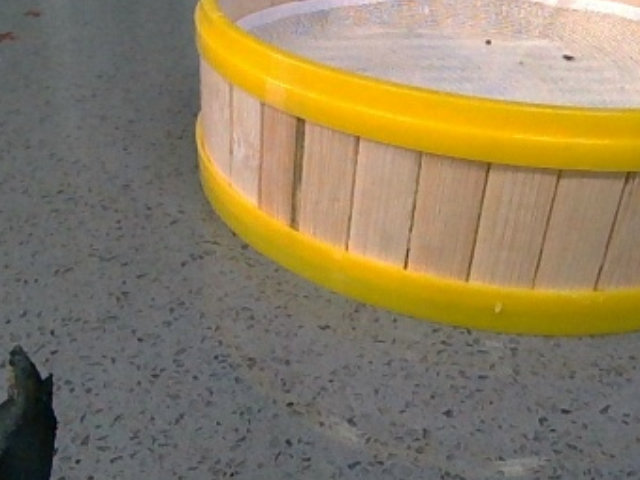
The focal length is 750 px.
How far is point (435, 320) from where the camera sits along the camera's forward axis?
21.7cm

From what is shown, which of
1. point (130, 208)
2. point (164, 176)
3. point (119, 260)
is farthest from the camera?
point (164, 176)

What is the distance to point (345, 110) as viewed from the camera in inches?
7.76

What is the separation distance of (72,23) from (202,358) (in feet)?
1.06

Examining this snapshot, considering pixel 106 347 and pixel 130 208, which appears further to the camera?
pixel 130 208

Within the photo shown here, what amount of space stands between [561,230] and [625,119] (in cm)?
3.2

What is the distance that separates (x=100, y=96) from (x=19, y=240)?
0.13 m

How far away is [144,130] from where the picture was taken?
0.32m

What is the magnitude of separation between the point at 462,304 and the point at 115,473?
0.10 meters

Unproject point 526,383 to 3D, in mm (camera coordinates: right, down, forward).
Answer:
(54, 38, 200)

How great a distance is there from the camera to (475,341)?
0.699 ft

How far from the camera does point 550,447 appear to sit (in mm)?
180

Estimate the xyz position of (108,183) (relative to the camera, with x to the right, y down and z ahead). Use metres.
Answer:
(-0.079, -0.021, 0.279)

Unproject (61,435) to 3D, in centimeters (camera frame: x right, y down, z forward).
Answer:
(-6.1, 4.6, 17.2)

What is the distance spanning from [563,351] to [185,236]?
0.12 m

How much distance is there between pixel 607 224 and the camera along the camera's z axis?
0.20m

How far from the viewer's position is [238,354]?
0.660 feet

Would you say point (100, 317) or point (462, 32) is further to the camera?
point (462, 32)

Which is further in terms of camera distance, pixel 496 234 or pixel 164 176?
pixel 164 176

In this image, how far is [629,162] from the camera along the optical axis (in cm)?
18.8

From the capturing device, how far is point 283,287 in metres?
0.23

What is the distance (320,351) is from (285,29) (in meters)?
0.18

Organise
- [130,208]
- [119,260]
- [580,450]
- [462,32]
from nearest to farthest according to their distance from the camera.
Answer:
1. [580,450]
2. [119,260]
3. [130,208]
4. [462,32]
